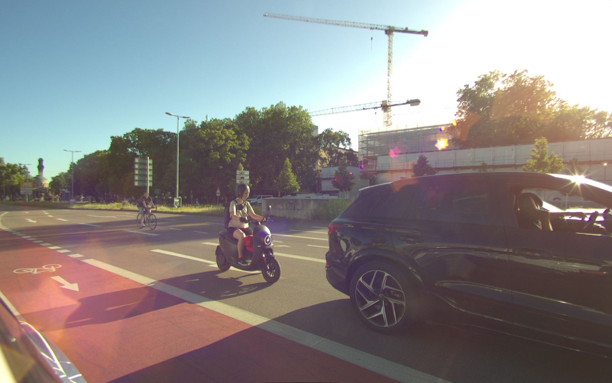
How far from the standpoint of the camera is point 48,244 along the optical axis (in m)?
10.1

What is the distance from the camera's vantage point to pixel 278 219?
17.5m

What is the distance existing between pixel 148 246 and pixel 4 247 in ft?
14.6

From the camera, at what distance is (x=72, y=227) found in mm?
15981

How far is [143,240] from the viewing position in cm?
1093

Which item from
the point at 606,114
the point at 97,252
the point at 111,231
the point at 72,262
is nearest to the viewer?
the point at 72,262

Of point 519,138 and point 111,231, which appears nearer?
point 111,231

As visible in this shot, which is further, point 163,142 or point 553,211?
point 163,142

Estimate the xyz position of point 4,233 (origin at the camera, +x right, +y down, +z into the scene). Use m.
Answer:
(-12.57, 1.78, 13.49)

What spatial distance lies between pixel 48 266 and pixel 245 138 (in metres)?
63.5

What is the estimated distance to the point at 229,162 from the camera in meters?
61.1

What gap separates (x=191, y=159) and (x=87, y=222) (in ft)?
151

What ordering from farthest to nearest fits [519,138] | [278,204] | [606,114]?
[606,114] > [519,138] > [278,204]

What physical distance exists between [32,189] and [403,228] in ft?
289

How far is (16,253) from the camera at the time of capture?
27.7 ft

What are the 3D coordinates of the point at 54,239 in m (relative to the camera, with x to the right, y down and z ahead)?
(-8.90, 1.71, 11.47)

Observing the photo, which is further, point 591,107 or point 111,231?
point 591,107

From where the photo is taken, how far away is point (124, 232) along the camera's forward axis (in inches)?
526

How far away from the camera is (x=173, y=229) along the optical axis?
14.2m

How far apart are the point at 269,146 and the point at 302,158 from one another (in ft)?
32.4

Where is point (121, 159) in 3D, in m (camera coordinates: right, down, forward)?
(-44.72, -7.55, 79.01)

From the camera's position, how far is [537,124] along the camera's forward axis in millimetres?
51319

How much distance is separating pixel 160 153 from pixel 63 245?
246 ft
